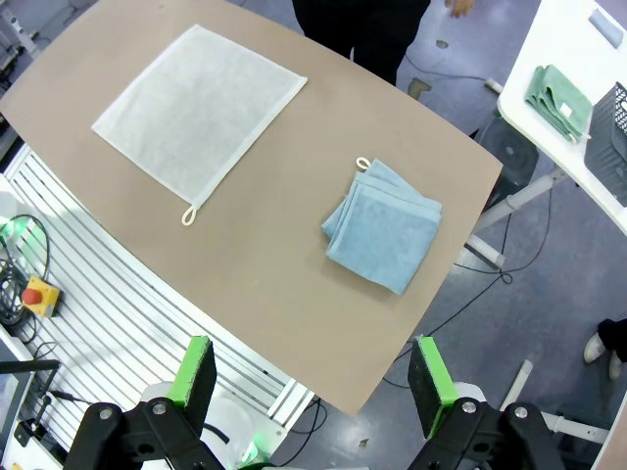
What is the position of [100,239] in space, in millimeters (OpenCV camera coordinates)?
(-503, -8, 729)

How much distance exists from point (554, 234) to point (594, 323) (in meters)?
0.58

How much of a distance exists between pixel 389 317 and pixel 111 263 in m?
0.61

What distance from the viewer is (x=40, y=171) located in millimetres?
756

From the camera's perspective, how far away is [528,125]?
72.3 cm

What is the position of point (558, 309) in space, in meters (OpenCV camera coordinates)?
(1.277, 0.351, 1.522)

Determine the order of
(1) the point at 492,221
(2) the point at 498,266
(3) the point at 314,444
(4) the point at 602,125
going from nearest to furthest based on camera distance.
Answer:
1. (4) the point at 602,125
2. (1) the point at 492,221
3. (3) the point at 314,444
4. (2) the point at 498,266

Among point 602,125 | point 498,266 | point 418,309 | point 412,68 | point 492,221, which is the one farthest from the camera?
point 412,68

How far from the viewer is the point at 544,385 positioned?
1435 mm

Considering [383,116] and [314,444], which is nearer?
[383,116]

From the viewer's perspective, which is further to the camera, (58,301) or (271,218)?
(58,301)

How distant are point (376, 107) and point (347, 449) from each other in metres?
1.34

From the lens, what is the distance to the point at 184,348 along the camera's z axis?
69.1 cm

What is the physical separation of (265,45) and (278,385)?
29.26 inches

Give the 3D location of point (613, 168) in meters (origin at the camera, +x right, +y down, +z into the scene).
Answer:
(0.741, -0.183, 0.638)

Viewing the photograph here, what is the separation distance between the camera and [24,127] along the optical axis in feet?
2.09

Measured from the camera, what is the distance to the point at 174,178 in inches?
24.75

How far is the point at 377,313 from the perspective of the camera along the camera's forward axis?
597 millimetres

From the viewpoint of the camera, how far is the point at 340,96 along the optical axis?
692 millimetres

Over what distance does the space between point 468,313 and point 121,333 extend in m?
1.41

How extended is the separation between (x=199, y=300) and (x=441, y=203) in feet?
1.58

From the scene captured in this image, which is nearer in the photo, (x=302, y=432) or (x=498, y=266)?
(x=302, y=432)

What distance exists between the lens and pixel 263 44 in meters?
0.71
